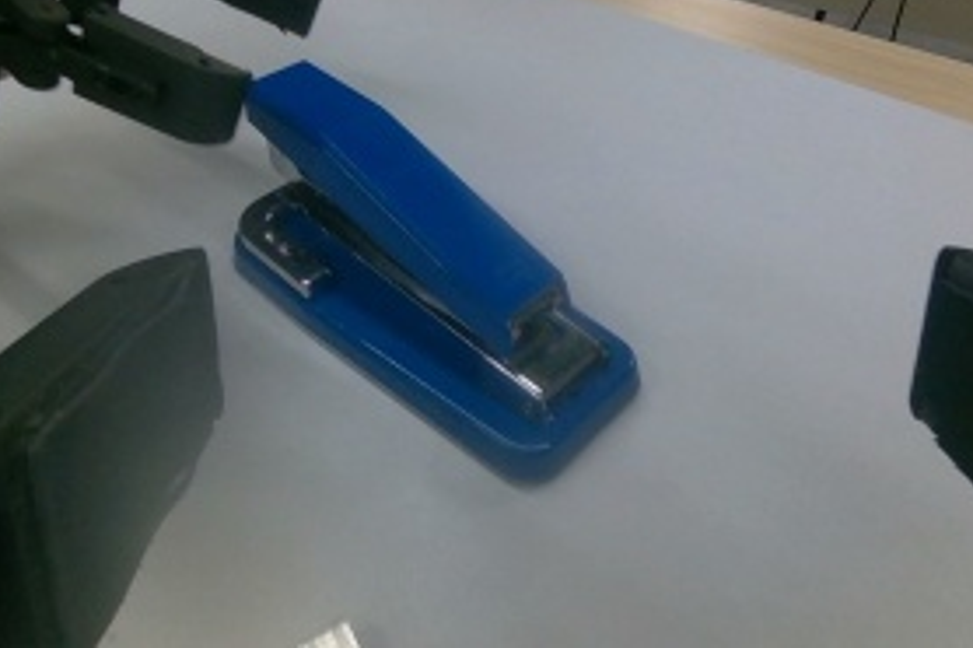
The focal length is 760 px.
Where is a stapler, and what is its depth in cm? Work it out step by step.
Position in the image: (376, 246)
Opposite edges: (341, 349), (479, 199)
Size in the image = sqrt((479 - 341)^2 + (349 - 199)^2) = 204 px
Actual size: about 5.8 cm
Distance from the camera = focal length * actual size / size in the image = 760 * 5.8 / 204 = 21.6 cm
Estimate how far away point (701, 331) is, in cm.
22.2
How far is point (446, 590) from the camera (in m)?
0.166
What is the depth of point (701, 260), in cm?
24.6
